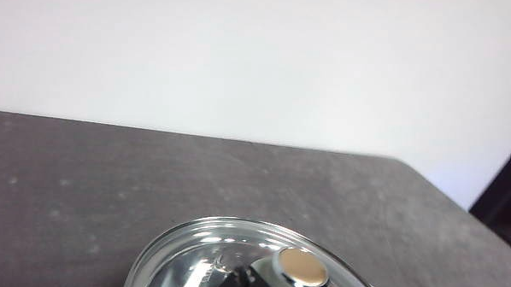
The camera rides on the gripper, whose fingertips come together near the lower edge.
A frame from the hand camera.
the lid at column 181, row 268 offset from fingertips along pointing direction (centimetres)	19.5
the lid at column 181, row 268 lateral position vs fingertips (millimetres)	57 to the left
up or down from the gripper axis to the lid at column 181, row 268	down
